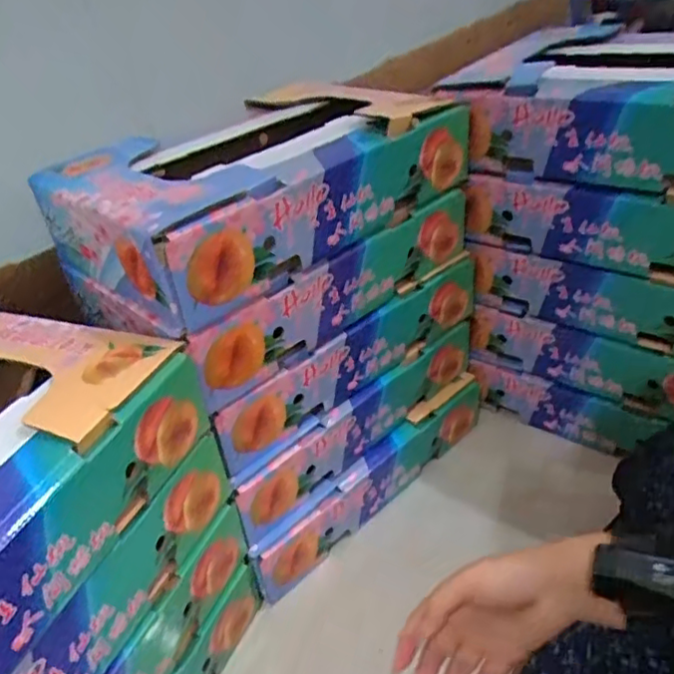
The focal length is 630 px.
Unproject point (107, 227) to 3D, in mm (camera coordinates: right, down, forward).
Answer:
(-197, -93, 536)

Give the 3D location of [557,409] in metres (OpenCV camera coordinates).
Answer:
(0.303, 0.099, 0.860)

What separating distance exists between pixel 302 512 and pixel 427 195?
1.254 ft

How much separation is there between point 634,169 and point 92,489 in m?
0.570

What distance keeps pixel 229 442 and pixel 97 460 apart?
7.57 inches

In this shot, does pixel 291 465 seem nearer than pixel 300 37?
Yes

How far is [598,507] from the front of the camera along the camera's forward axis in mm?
740

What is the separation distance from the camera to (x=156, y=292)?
52.8cm

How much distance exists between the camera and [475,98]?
2.134 feet

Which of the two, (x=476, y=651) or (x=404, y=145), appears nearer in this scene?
(x=476, y=651)

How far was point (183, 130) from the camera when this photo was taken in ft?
2.742

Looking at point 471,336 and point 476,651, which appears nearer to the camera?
point 476,651

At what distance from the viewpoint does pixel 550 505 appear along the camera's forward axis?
29.53 inches

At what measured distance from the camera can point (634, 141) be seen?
0.593 metres

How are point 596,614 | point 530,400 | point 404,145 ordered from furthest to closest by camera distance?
point 530,400 → point 404,145 → point 596,614

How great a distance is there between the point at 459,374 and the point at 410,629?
46.8cm

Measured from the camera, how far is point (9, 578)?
389mm

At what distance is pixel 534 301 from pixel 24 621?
64.9cm

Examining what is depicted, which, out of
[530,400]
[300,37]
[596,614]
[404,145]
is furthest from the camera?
[300,37]

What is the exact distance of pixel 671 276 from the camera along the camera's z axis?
2.140ft

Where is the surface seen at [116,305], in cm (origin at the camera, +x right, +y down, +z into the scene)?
(-21.8, -3.1, 61.8)

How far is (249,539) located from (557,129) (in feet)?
1.795

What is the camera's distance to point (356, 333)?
68.4 cm
